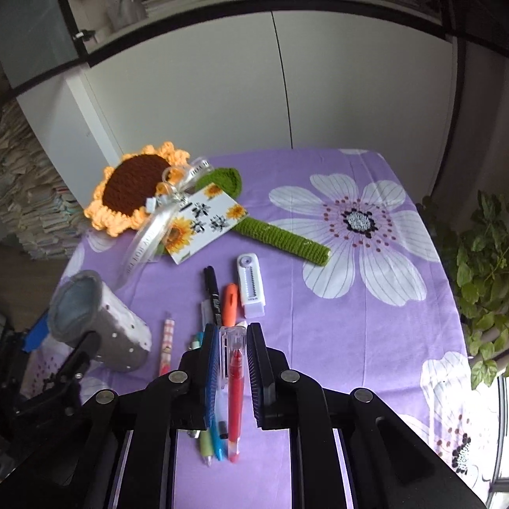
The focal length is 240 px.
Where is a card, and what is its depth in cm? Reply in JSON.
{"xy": [208, 214], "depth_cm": 30.6}
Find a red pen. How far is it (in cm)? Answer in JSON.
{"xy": [237, 343], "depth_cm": 12.0}
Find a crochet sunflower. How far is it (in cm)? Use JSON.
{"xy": [115, 209], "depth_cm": 34.8}
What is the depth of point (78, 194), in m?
0.72
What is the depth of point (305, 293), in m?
0.25
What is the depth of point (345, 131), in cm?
54.1
